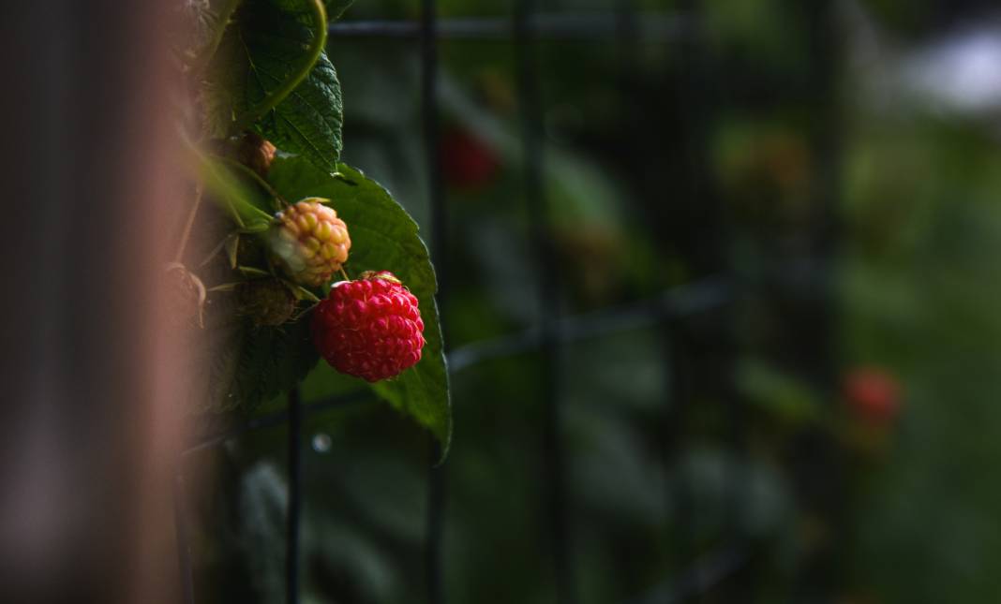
Any idea how wide the ripe red raspberry at (369, 327) is? Tell me briefly. Answer: Something like 2.0 centimeters.
Any idea how wide the unripe yellow raspberry at (309, 242) is? Tell me briefly. Answer: Something like 1.5 centimeters.
Let me check the distance from the ripe red raspberry at (369, 327) to the green leaf at (395, 256). Tell me briefly. Answer: 2.5 centimeters
